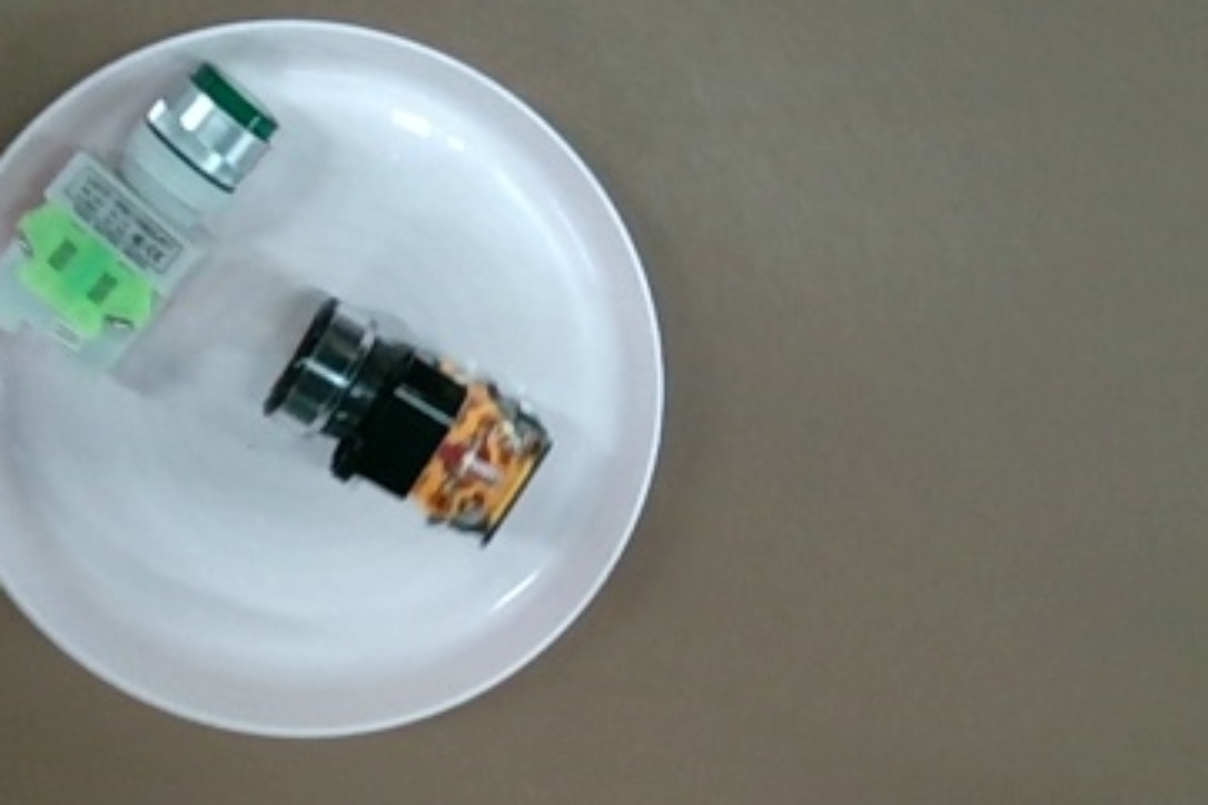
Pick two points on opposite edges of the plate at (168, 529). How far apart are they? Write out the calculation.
Physical size ≈ 18.5 cm
Edges: (296, 21), (296, 736)
Size in pixels = 736 - 21 = 715 px
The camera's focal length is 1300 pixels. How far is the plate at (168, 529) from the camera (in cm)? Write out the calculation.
Distance = focal length · physical size / size in pixels = 1300 · 18.5 / 715 = 33.6 cm
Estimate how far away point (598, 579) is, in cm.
34.3
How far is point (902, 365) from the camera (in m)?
0.35
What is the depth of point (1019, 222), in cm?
34.2
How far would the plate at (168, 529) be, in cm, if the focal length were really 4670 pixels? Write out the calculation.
Distance = focal length · physical size / size in pixels = 4670 · 18.5 / 715 = 120.8 cm
